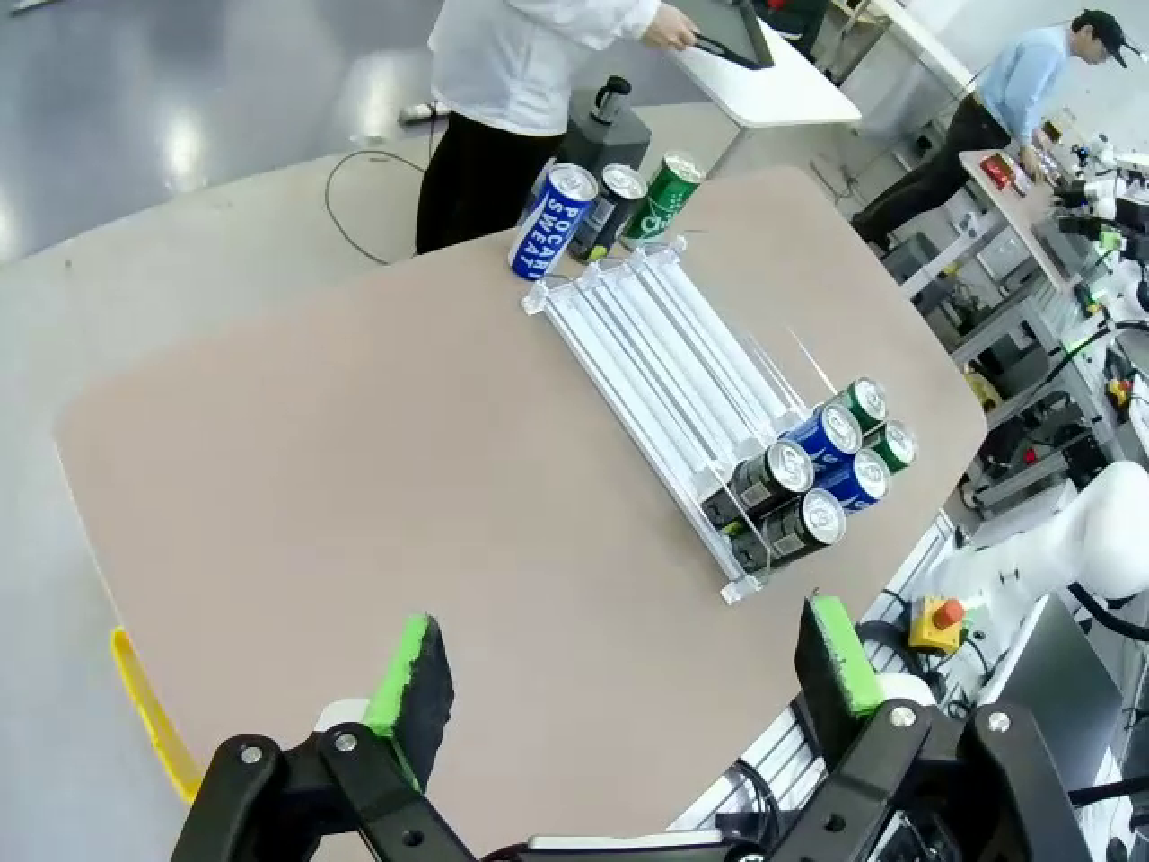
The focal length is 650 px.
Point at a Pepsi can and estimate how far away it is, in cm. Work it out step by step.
Position in the image: (828, 435)
Edges: (811, 416), (845, 460)
Size in the image = √((845 − 811)² + (460 − 416)²) = 56 px
True size ≈ 5.3 cm
Depth = focal length × true size / size in the image = 650 × 5.3 / 56 = 61.5 cm
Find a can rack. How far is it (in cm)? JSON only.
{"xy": [695, 390], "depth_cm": 72.2}
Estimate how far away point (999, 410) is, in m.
2.13
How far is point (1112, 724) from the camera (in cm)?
94.5
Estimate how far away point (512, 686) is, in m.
0.52
